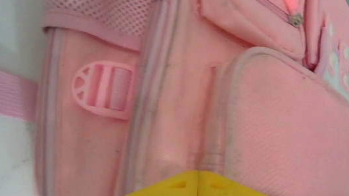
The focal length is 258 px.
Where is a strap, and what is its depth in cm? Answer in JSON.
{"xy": [6, 89], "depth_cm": 15.4}
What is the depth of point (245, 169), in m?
0.127
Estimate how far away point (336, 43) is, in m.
0.271
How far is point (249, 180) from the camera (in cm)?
12.8
